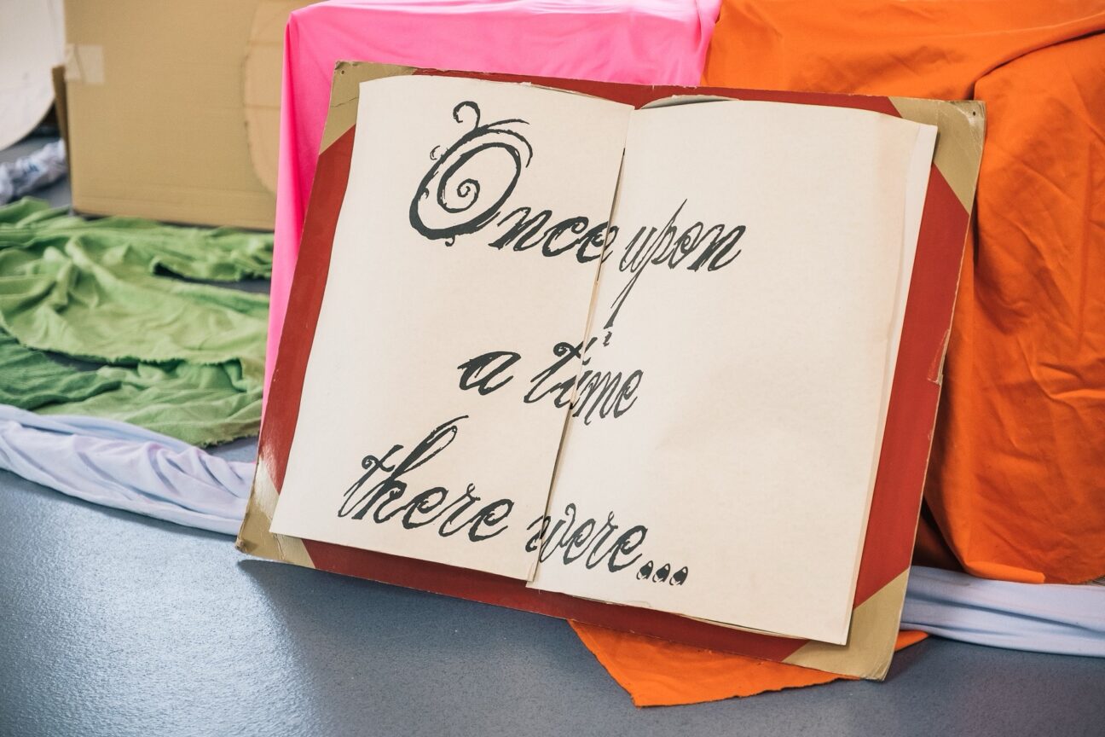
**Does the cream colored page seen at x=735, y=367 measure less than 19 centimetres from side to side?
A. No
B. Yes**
A.

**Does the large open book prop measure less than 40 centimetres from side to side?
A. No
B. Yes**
A.

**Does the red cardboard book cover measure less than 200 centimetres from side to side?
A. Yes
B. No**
A.

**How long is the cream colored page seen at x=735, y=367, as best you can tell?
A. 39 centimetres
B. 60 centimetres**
B.

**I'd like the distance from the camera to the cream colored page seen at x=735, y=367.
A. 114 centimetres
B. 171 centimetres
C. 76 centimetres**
B.

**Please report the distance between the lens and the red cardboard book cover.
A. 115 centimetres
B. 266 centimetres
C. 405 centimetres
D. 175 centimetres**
D.

